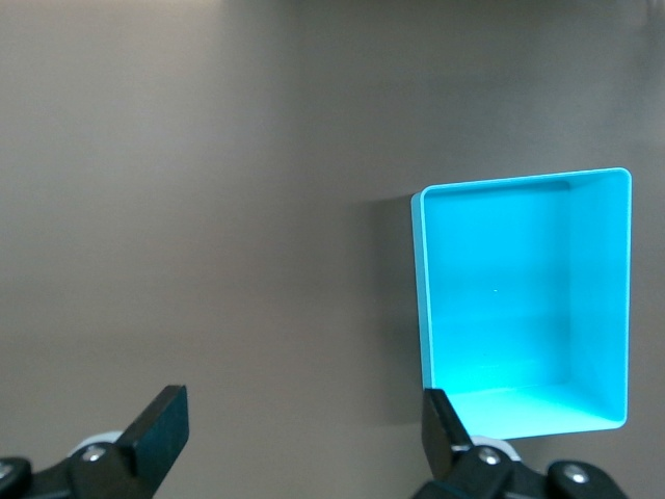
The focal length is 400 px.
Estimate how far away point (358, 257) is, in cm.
55.6
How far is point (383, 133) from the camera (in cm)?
53.3
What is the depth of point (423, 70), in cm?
52.2
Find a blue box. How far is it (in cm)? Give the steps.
Position in the image: (523, 259)
Endpoints: (520, 178), (536, 434)
Apparent size = √((536 - 520)² + (434 - 178)²) = 256 px
True size ≈ 32.5 cm
Depth = focal length · true size / apparent size = 400 · 32.5 / 256 = 50.8 cm
